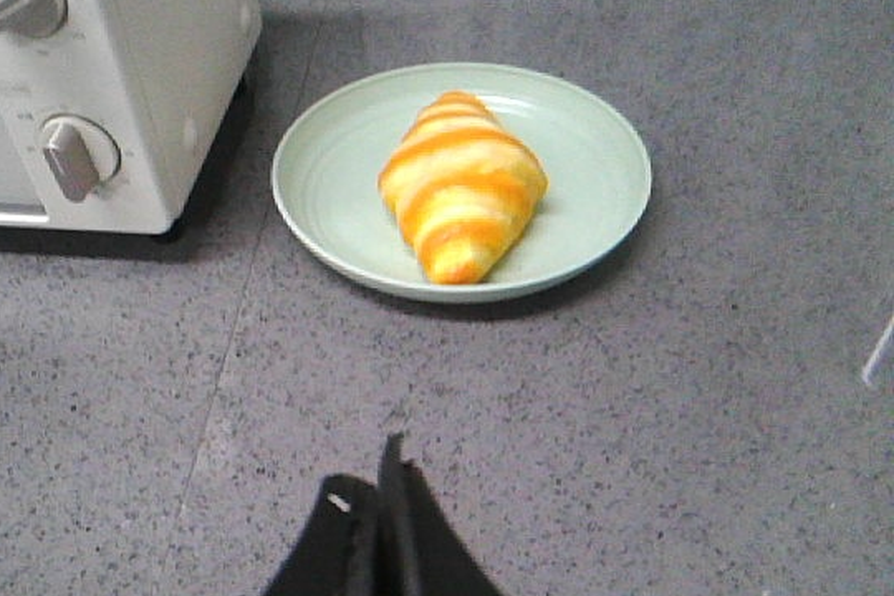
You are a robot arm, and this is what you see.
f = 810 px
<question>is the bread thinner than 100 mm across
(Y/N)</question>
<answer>Y</answer>
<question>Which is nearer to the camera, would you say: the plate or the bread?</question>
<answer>bread</answer>
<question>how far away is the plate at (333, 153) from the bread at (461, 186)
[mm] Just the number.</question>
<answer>105</answer>
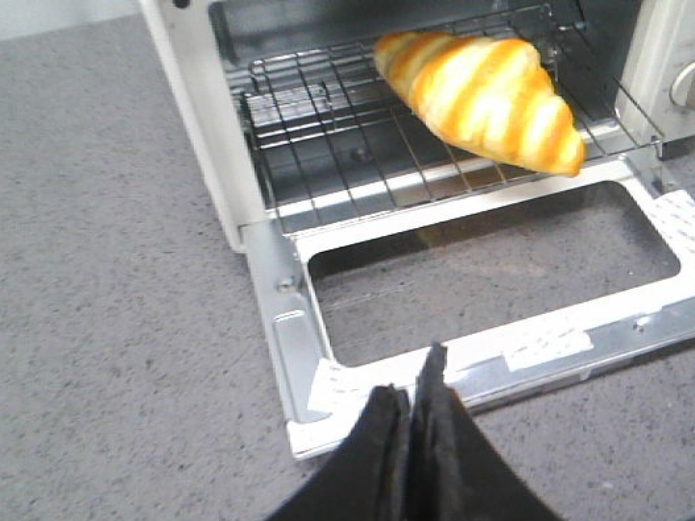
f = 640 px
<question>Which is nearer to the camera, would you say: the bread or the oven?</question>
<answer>bread</answer>
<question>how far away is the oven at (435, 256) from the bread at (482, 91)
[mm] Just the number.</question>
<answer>123</answer>
